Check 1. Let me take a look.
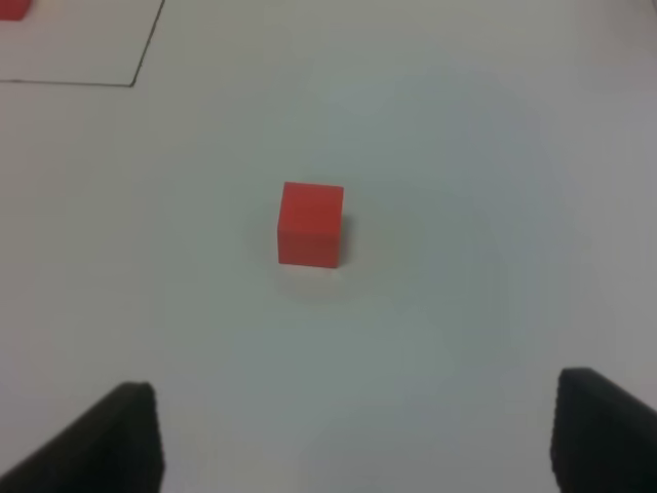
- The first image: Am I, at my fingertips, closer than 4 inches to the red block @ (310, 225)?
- no
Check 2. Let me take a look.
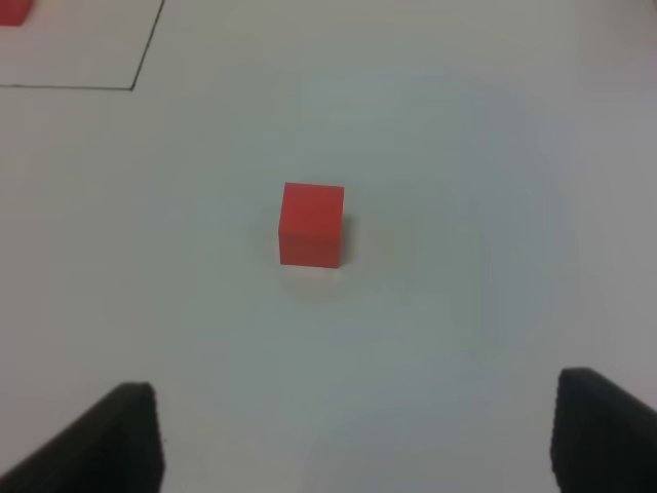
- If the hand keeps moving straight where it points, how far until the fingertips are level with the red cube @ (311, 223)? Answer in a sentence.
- The red cube @ (311, 223) is 10.7 inches ahead.
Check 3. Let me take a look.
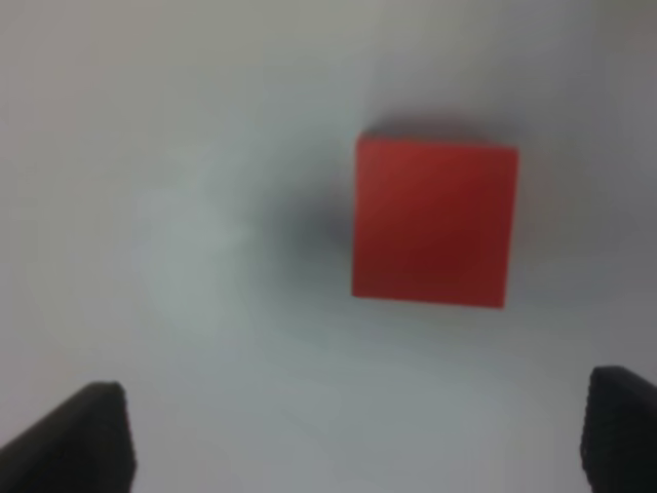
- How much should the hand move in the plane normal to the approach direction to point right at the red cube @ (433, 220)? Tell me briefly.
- About 0.9 inches right and 0.8 inches up.
